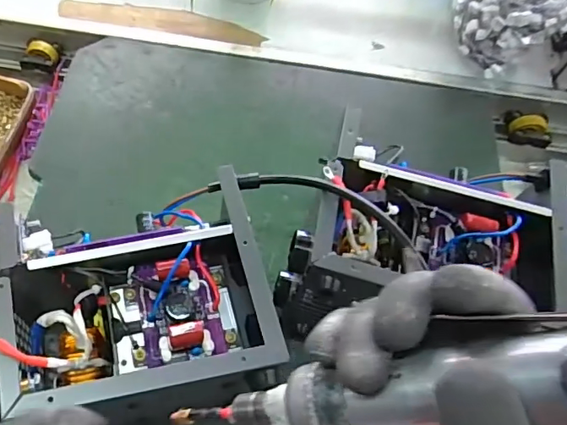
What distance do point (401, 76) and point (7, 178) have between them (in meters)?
0.573

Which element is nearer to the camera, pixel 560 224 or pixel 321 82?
pixel 560 224

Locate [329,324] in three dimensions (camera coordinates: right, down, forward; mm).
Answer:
(19, 51, 237)

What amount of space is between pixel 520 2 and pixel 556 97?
155 millimetres

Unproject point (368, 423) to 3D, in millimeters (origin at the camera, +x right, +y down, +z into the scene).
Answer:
(34, 89, 220)

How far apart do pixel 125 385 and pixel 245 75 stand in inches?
19.38

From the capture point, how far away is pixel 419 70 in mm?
769

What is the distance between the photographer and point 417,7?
2.937 feet

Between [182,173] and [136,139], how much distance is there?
0.082m

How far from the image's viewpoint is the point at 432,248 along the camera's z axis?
1.597 feet

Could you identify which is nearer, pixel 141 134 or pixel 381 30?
pixel 141 134

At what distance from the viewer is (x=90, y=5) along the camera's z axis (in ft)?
2.405

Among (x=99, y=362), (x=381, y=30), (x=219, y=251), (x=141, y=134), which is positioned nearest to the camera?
(x=99, y=362)

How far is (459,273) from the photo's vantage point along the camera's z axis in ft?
0.696

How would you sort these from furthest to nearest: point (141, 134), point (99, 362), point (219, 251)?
point (141, 134), point (219, 251), point (99, 362)

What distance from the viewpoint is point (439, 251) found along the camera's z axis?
0.485 metres

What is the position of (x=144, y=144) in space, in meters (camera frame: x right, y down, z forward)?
(-0.180, -0.087, 0.623)

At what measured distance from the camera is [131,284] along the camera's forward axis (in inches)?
16.35

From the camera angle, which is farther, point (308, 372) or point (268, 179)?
point (268, 179)

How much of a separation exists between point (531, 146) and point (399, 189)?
0.402m

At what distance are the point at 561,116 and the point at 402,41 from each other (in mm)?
286

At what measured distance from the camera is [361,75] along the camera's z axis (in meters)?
0.743

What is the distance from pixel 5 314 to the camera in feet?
1.139
